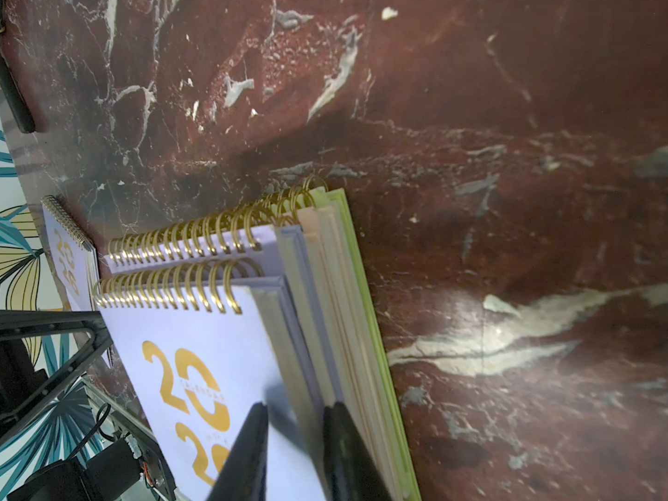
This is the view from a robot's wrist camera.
What's the depth of the point at (606, 224) in this frame? No need to be exact. Reply in plain English.
The distance between the lens and the point at (606, 224) is 10cm.
Depth of the point at (160, 474) from the viewer? No need to be exact. Reply in plain English.
The point at (160, 474) lies at roughly 42cm from the camera.
Would you say the point at (515, 319) lies more than 15cm from where the camera is? Answer yes or no.
no
I'd like to know how much farther the point at (615, 428) is than the point at (299, 390) from where the camera is. No need to be exact. Reply in plain English.
Subtracting the depth of the point at (299, 390) from that of the point at (615, 428) gives 2cm.
Depth of the point at (504, 115) from the viewer? No need to be exact. Reply in plain English.
The camera is separated from the point at (504, 115) by 10cm.
distance camera the point at (375, 335)
No need to be exact. Reply in plain English.
Judging by eye, the point at (375, 335) is 15cm from the camera.
